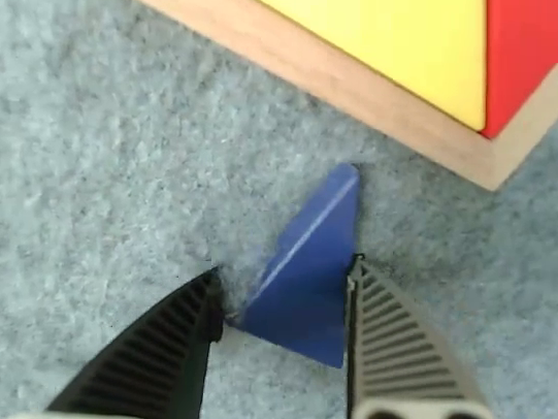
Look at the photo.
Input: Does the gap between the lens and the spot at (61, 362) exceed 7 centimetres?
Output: Yes.
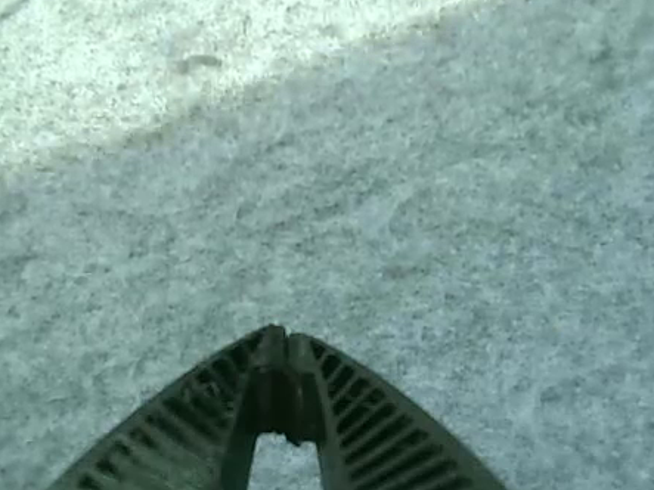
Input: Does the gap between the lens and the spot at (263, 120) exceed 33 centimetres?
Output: No.
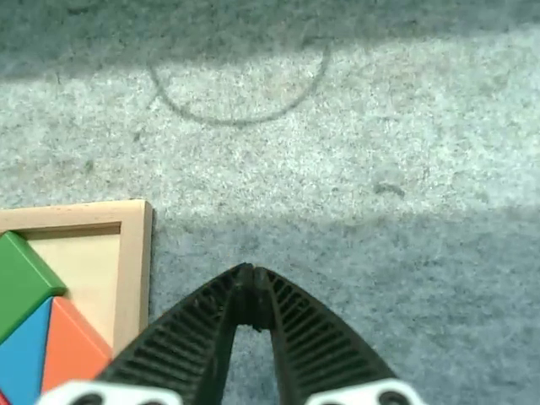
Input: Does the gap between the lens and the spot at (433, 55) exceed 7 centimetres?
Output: Yes.
